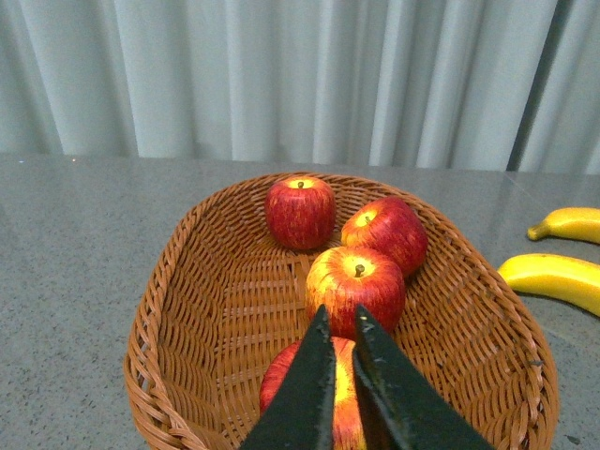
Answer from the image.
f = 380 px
Which lies at the greater depth: the apple at pixel [272, 380] or the basket at pixel [187, 309]? -> basket
Checking: how far is the apple at pixel [272, 380] from the basket at pixel [187, 309]? Answer in centimetres. -> 10.4
Range to the point at [20, 143]? Answer in centimetres. -> 67.3
Relative to the camera, is the point at [251, 131] farther off than the point at [55, 330]? Reply YES or NO. -> YES
Check whether the point at [190, 160] lies at a greater depth than the point at [83, 435]. Reply YES or NO. -> YES
Work out how far the point at [577, 122] is from the camera's viewpoint. Answer in centimetres. -> 63.3
